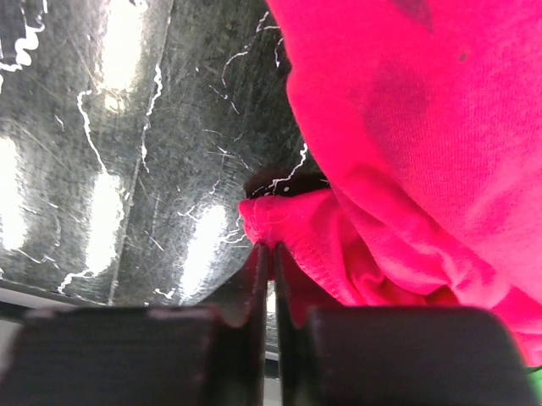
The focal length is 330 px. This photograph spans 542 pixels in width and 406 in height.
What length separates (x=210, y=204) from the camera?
0.150 m

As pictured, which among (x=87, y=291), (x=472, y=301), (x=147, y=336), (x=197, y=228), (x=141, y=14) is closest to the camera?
(x=147, y=336)

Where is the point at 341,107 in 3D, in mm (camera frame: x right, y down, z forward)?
(18, -26, 86)

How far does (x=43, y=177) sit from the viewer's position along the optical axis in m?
0.142

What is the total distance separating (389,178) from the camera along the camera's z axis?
10.4 cm

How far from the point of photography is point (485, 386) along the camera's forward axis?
0.095ft

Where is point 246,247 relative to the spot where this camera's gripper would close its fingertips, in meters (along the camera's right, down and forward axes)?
(-0.012, 0.001, 0.017)

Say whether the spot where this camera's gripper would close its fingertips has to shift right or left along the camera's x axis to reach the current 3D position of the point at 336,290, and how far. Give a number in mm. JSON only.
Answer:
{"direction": "right", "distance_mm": 27}

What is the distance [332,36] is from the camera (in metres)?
0.072

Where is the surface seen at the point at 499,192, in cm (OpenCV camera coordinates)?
(5.8, -0.4, 8.4)

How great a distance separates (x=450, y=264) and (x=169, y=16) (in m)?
0.126

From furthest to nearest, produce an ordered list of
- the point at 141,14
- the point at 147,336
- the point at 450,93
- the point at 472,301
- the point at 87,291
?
the point at 87,291 > the point at 472,301 > the point at 141,14 > the point at 450,93 > the point at 147,336

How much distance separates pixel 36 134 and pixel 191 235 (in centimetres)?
7.6

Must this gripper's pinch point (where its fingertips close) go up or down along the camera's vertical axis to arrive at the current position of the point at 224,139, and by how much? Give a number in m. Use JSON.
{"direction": "up", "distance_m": 0.045}

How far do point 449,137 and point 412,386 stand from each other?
0.063 metres

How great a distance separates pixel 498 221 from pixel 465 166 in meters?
0.025

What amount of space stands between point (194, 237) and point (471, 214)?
11.9 centimetres

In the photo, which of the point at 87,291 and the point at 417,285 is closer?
the point at 417,285

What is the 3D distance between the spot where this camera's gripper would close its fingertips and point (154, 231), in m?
0.058

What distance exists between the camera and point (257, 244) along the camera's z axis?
142 mm

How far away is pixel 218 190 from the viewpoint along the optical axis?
14.5 centimetres

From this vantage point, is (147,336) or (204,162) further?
(204,162)

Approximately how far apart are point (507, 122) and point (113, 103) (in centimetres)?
12.2

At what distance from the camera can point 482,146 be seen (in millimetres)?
75

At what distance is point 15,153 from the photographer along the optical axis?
0.444 ft

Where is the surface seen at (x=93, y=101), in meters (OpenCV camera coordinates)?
(-0.067, -0.039, 0.121)
